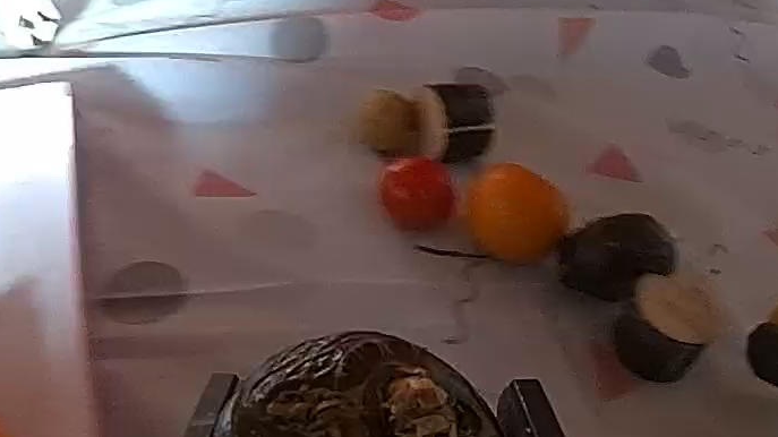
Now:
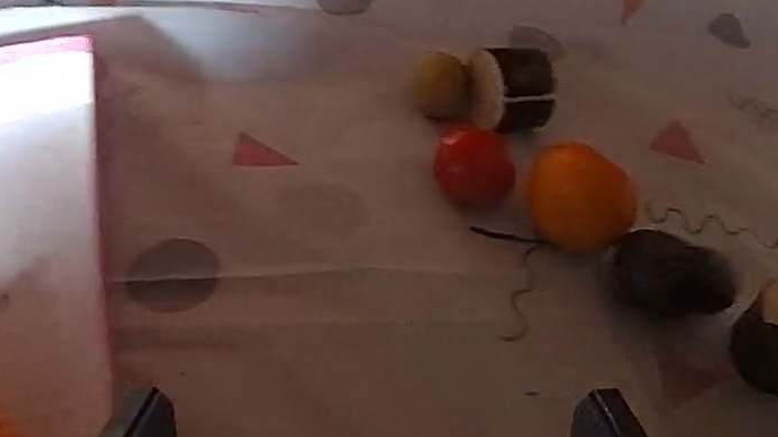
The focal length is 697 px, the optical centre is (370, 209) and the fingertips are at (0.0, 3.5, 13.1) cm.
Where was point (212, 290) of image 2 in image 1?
[179, 304]
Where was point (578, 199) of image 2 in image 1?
[513, 214]
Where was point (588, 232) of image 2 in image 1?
[524, 244]
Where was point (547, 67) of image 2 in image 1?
[485, 99]
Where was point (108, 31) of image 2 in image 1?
[81, 79]
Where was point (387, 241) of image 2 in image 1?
[338, 260]
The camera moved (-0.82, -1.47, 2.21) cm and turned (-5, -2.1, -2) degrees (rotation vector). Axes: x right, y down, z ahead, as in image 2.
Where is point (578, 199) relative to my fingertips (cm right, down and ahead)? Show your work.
In image 1: (513, 214)
Lens distortion: small
Without the rotation = (513, 214) rotated by (5, 2.1, 2) degrees = (541, 158)
Parallax in y = 158 - 199 = -41 px
Pixels from centre = 158 - 209 = -51 px
Depth = (focal length * move down - pixels from centre * move ahead) / parallax = (697 * (-1.47) - (-51) * 2.21) / (-41) = (-1024.59 - (-112.71)) / (-41) = -911.88 / (-41) = 22.2 cm
Right of the camera ~ 6.8 cm
Down from the camera ~ -0.3 cm
Offset = (right, down, depth) - fingertips = (6.8, -0.3, 22.2) - (0.0, 3.5, 13.1) = (6.8, -3.8, 9.1) cm
Between the fingers? no
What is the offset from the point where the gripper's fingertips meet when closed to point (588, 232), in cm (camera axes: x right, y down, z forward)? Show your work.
In image 1: (524, 244)
Lens distortion: small
Without the rotation = (524, 244) rotated by (5, 2.1, 2) degrees = (551, 189)
Parallax in y = 189 - 232 = -43 px
Pixels from centre = 189 - 209 = -20 px
Depth = (focal length * move down - pixels from centre * move ahead) / parallax = (697 * (-1.47) - (-20) * 2.21) / (-43) = (-1024.59 - (-44.2)) / (-43) = -980.39 / (-43) = 22.8 cm
Right of the camera ~ 7.4 cm
Down from the camera ~ 0.8 cm
Offset = (right, down, depth) - fingertips = (7.4, 0.8, 22.8) - (0.0, 3.5, 13.1) = (7.4, -2.7, 9.7) cm
Between the fingers? no
